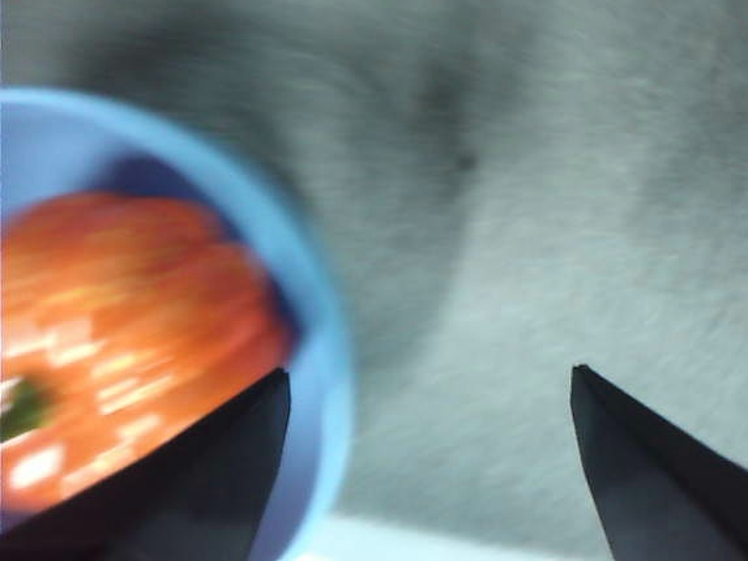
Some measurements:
Best lateral move for the gripper to clear the orange pumpkin at (140, 322): right.
With respect to the fingertips, the blue bowl at (68, 142) shows up on the left side of the frame.
Sliding the blue bowl at (68, 142) over to the orange pumpkin at (140, 322) would move it in the image in this vertical direction: down.
